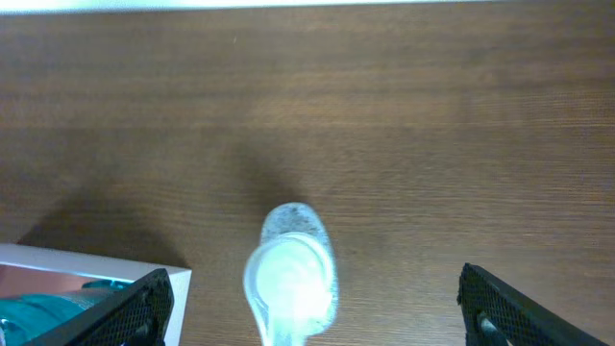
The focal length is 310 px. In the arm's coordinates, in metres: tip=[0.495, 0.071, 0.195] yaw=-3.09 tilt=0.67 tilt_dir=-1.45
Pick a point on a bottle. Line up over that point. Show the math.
Bottle: at (291, 274)
Spot straight below the gripper: (309, 276)
Error right in the image ≈ -0.007 m
Error up in the image ≈ 0.000 m
Image right, in the arm's axes = (cos(yaw), sin(yaw)) = (cos(-3.09), sin(-3.09)) = (-0.999, -0.052)
Image up, in the arm's axes = (-sin(yaw), cos(yaw)) = (0.052, -0.999)
Move = error right × image right + error up × image up = -0.007 × (-0.999, -0.052) + 0.000 × (0.052, -0.999) = (0.007, 0.000) m
New position = tip + move = (0.495, 0.071) + (0.007, 0.000) = (0.502, 0.071) m
Distance to move = √(0.007² + 0.000²) = 0.007 m
Lined up already (within 0.02 m)? 0.007 < 0.02, so yes
